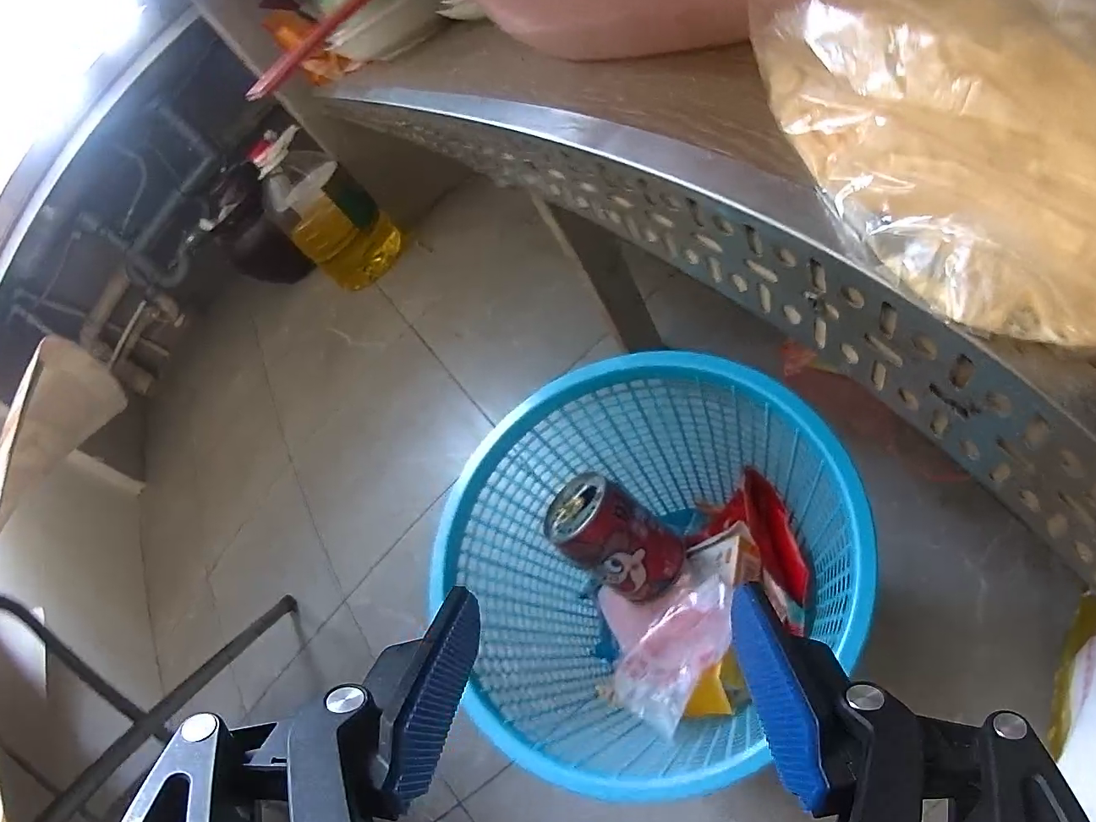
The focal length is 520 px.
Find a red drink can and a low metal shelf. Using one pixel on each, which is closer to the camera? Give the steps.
Red drink can: at (618, 545), depth ≈ 35.4 cm
Low metal shelf: at (763, 251), depth ≈ 15.5 cm
Depths: 15.5 < 35.4
Answer: low metal shelf
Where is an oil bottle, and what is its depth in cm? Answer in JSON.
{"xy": [339, 226], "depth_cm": 76.2}
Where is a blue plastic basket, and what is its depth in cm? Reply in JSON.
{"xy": [468, 496], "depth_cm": 33.3}
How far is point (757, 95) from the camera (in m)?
0.162
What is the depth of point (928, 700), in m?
0.339
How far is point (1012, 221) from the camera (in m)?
0.088
